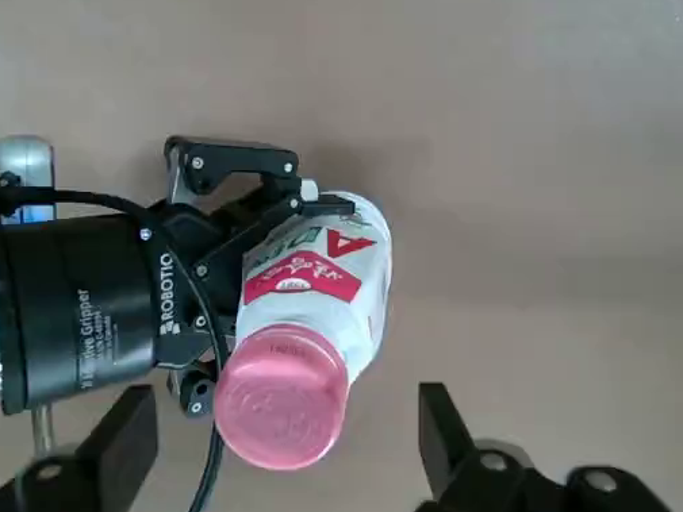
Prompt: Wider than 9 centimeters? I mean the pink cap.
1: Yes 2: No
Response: 2

